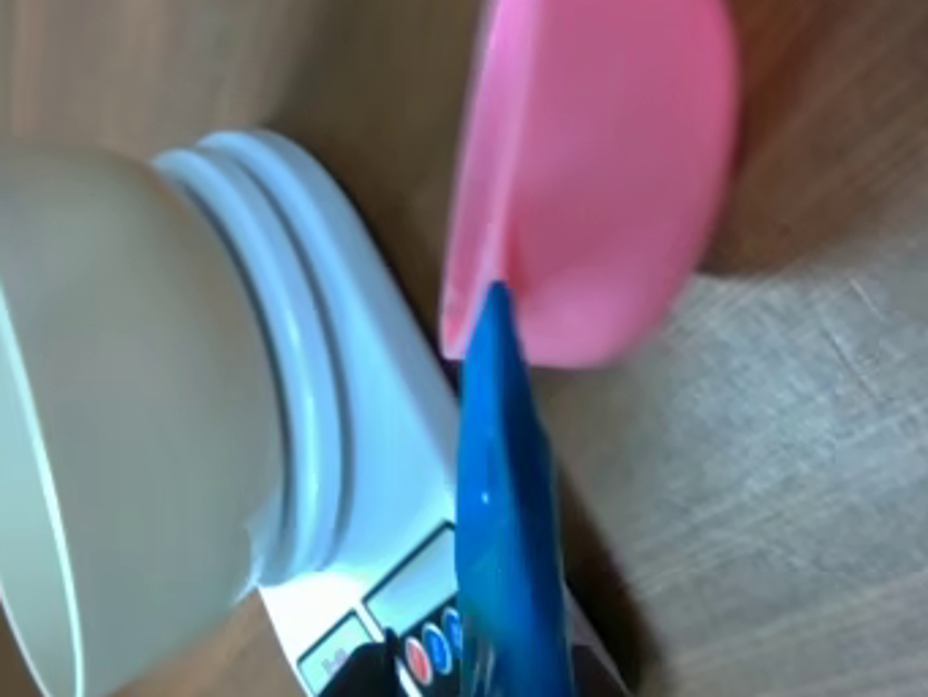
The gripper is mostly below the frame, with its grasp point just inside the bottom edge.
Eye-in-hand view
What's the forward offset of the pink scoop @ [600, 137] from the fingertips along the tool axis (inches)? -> 2.4
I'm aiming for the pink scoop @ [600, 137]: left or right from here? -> right
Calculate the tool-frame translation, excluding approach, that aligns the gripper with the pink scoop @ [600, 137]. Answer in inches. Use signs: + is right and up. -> (0.7, 1.9)
